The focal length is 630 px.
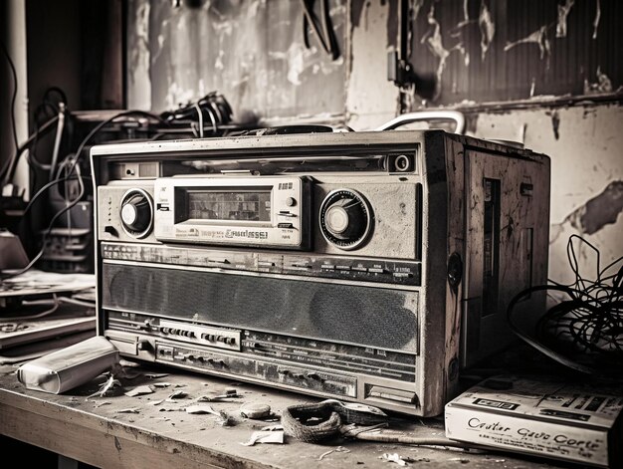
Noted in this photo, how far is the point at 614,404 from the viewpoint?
30.0 inches

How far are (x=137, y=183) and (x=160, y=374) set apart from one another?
0.33 metres

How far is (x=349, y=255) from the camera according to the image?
33.9 inches

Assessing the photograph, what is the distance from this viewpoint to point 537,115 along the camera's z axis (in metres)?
1.36

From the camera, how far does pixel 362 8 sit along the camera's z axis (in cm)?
158

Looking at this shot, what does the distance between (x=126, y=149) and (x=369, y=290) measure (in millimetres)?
529

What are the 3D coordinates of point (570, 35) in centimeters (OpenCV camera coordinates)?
(54, -41, 131)

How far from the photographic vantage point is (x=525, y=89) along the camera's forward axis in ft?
4.50

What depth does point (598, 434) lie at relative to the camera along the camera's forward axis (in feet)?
2.17

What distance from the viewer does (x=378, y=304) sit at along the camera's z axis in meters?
0.84

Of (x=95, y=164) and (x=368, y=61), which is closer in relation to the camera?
(x=95, y=164)

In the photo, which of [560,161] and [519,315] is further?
[560,161]

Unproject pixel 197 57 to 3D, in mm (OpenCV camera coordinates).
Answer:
(-348, -542, 1925)

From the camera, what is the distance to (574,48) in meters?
1.31

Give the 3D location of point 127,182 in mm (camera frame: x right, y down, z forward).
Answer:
(-328, -92, 1123)

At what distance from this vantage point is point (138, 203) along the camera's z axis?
3.55 ft

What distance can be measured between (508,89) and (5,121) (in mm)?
1561

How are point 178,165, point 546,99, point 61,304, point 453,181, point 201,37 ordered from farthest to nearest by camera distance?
point 201,37 > point 61,304 > point 546,99 > point 178,165 > point 453,181

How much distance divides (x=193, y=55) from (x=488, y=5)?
92 centimetres

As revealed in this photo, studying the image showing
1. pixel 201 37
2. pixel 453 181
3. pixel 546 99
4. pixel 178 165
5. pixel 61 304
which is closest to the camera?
pixel 453 181

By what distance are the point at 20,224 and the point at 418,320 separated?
1.52 meters

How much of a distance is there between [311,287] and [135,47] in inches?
58.0

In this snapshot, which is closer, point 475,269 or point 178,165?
point 475,269
